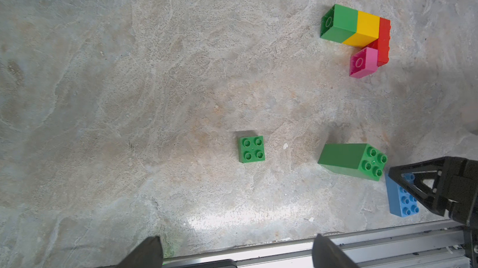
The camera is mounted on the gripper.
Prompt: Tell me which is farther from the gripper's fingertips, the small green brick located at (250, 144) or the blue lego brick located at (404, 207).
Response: the blue lego brick

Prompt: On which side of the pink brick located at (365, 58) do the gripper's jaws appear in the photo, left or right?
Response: left

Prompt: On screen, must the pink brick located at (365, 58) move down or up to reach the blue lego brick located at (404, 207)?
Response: down

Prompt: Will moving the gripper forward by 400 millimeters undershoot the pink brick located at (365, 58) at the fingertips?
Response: no

